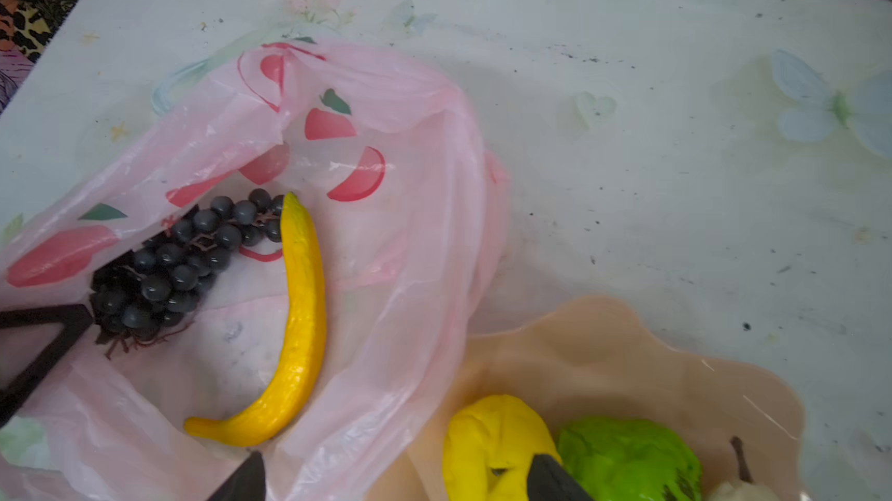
If the image were flipped vertically, which would be further left, the yellow banana located at (300,334) or the lemon located at (490,463)? -> The yellow banana.
If you sort the yellow banana located at (300,334) and the lemon located at (490,463) by negative x ascending, which is at index 0, the yellow banana located at (300,334) or the lemon located at (490,463)? -> The lemon.
Which way should a virtual pan shift the view, right or left, so that the peach petal-edged bowl located at (609,356) drifts toward the edge? -> Left.
